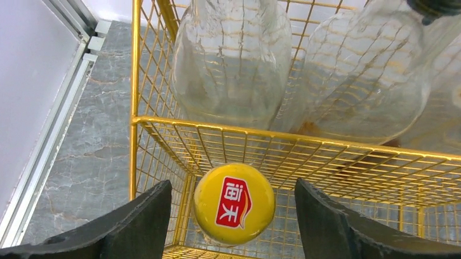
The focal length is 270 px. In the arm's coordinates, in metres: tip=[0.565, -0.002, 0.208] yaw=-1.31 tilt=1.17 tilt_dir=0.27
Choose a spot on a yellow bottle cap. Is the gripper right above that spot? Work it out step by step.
Yellow bottle cap: pixel (233, 204)
Where the gripper would land: (233, 188)
Error right in the picture ~ 0.002 m
Error up in the picture ~ -0.013 m
Picture right, in the arm's axes = (cos(yaw), sin(yaw)) = (cos(-1.31), sin(-1.31)) = (0.258, -0.966)
Picture up, in the arm's axes = (-sin(yaw), cos(yaw)) = (0.966, 0.258)
Move = error right * picture right + error up * picture up = 0.002 * (0.258, -0.966) + (-0.013) * (0.966, 0.258) = (-0.012, -0.005) m
Target = tip + move = (0.565, -0.002) + (-0.012, -0.005) = (0.553, -0.007) m
Distance to move = sqrt((-0.012)**2 + (-0.005)**2) = 0.013 m
Lined up (within 0.02 m)? 0.013 < 0.02, so yes
